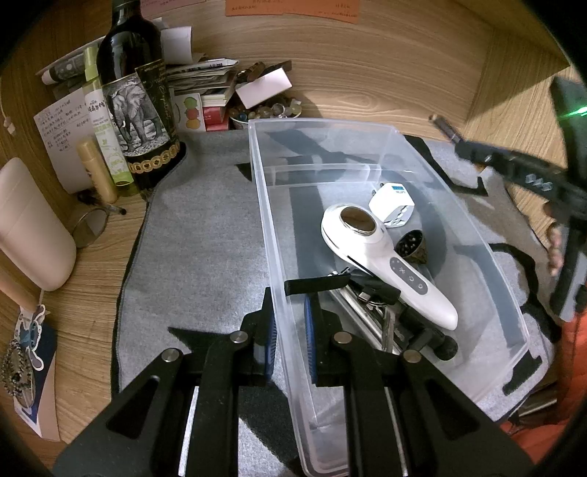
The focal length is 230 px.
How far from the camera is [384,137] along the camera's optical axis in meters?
0.225

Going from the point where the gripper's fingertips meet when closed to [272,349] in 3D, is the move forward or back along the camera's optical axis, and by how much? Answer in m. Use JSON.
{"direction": "back", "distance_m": 0.054}

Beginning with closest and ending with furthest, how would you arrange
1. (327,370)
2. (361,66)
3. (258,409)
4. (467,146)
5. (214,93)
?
(327,370) → (258,409) → (467,146) → (214,93) → (361,66)

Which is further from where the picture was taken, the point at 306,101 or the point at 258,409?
the point at 306,101

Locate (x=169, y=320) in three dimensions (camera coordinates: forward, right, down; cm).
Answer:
(15.0, -9.7, 6.5)

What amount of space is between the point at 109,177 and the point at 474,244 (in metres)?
0.403

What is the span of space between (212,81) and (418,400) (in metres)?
0.313

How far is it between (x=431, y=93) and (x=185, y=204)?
495mm

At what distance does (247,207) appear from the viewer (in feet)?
0.738

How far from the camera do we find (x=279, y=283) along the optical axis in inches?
3.97

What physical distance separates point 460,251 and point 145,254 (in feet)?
0.934

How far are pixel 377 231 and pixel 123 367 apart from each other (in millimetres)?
238

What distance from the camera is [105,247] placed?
0.647 ft

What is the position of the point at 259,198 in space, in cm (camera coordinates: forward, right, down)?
(13.2, -2.0, -2.3)

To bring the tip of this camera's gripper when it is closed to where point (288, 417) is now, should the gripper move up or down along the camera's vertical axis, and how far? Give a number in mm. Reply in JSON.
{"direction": "down", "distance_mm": 86}

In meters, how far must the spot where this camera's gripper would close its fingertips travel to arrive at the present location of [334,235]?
0.063

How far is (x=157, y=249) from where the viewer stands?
0.617 feet

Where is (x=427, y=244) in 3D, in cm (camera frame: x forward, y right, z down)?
(19.1, 13.0, 0.7)

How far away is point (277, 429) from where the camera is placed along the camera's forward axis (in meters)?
0.109

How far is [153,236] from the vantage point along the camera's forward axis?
196mm

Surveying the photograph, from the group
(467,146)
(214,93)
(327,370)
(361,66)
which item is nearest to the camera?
(327,370)

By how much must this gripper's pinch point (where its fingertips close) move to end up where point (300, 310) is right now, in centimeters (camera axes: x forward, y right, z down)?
(3.7, 0.6, 2.1)

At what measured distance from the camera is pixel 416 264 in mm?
191

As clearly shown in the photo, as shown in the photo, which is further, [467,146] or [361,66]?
[361,66]

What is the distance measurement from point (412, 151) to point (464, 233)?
3.97 inches

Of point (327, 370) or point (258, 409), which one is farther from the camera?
point (258, 409)

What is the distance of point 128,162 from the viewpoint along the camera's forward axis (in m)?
0.185
